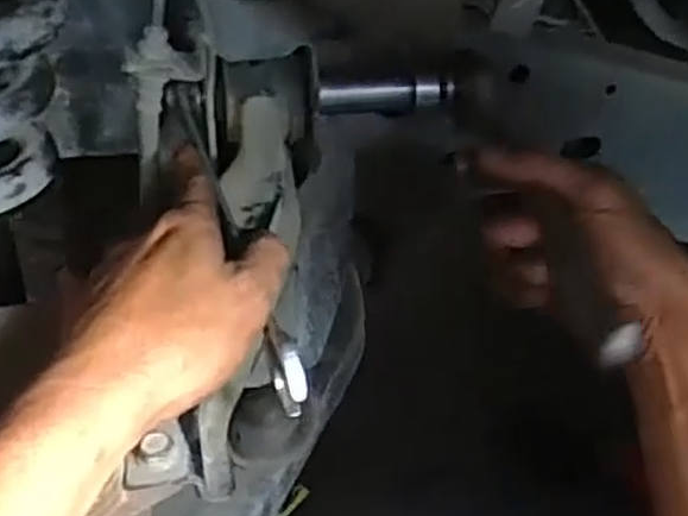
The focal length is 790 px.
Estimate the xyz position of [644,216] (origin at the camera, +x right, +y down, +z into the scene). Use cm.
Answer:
(15.0, -2.0, 38.0)

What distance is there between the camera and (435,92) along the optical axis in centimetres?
48.0

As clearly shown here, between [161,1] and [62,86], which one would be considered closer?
[161,1]

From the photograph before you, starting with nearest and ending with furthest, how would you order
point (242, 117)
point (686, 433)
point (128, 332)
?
point (128, 332)
point (686, 433)
point (242, 117)

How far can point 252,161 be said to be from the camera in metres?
0.434

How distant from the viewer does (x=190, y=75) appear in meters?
0.405

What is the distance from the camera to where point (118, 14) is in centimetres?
45.0

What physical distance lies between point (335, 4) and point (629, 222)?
20.4 centimetres

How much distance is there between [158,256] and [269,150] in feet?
0.423

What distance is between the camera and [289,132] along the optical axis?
1.512 ft

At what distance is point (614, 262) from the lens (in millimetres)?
379

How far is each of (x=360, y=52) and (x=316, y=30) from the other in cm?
3.1

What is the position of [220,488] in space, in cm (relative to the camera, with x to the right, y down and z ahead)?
(-5.1, 9.6, 34.2)

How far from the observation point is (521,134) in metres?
0.572

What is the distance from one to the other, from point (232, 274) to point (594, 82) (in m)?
0.358

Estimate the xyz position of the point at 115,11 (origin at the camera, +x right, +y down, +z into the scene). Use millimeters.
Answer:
(-123, -134, 449)

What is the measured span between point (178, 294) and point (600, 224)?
20.2 cm

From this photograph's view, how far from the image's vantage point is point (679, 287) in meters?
0.370

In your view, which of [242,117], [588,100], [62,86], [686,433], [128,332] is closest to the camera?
[128,332]

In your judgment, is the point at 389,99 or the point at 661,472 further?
the point at 389,99

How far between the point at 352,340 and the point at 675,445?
311 mm

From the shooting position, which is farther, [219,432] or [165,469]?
[219,432]

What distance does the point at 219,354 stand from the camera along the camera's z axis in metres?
0.318
